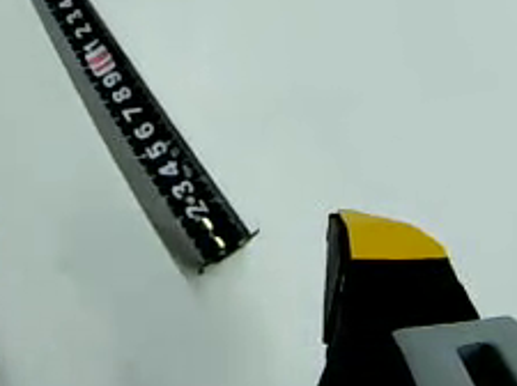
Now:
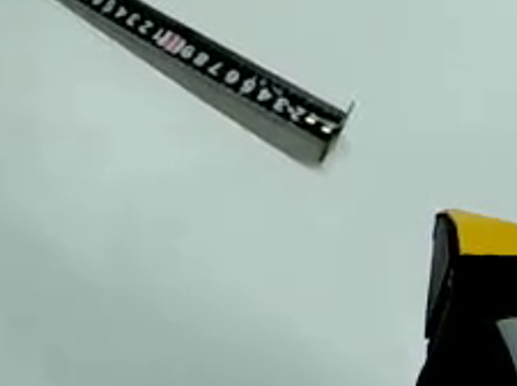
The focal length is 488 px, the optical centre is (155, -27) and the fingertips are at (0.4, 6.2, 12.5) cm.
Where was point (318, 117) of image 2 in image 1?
[218, 224]
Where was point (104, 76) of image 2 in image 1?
[27, 76]
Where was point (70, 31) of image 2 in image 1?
[14, 7]
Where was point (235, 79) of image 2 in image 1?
[146, 135]
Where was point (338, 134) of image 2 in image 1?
[232, 253]
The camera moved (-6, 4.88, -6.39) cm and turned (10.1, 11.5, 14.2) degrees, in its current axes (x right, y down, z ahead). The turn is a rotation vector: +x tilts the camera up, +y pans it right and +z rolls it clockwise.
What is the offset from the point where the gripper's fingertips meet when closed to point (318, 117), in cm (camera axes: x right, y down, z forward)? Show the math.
Same point in image 1: (218, 224)
Lens distortion: large, but it has little effect on this depth
Corrected for the turn = (218, 224) rotated by (-10.1, -11.5, -14.2) degrees = (198, 324)
Parallax in y = 324 - 117 = 207 px
Pixels from centre = 324 - (-27) = 351 px
Depth = (focal length · move down - pixels from centre · move ahead) / parallax = (488 · 4.88 - 351 · (-6.39)) / 207 = (2381.44 - (-2242.89)) / 207 = 4624.33 / 207 = 22.3 cm
Right of the camera ≈ 8.0 cm
Down from the camera ≈ 7.0 cm
Offset = (right, down, depth) - fingertips = (8.0, 7.0, 22.3) - (0.4, 6.2, 12.5) = (7.6, 0.8, 9.8) cm
Is that point where the fingertips would close? no
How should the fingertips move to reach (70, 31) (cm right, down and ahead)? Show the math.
Same point in image 1: (14, 7)
Lens distortion: small
Corrected for the turn = (14, 7) rotated by (-10.1, -11.5, -14.2) degrees = (-81, 153)
Parallax in x = -81 - 70 = -151 px
Pixels from centre = -81 - 155 = -236 px
Depth = (focal length · move right - pixels from centre · move ahead) / parallax = (488 · (-6) - (-236) · (-6.39)) / (-151) = (-2928 - 1508.04) / (-151) = -4436.04 / (-151) = 29.4 cm
Right of the camera = (x - centre x) · depth / focal length = (70 - 155) · 29.4 / 488 = -5.1 cm
Down from the camera = (y - centre y) · depth / focal length = (31 - (-27)) · 29.4 / 488 = 3.5 cm
Offset = (right, down, depth) - fingertips = (-5.1, 3.5, 29.4) - (0.4, 6.2, 12.5) = (-5.5, -2.7, 16.9) cm
Is that point where the fingertips would close? no
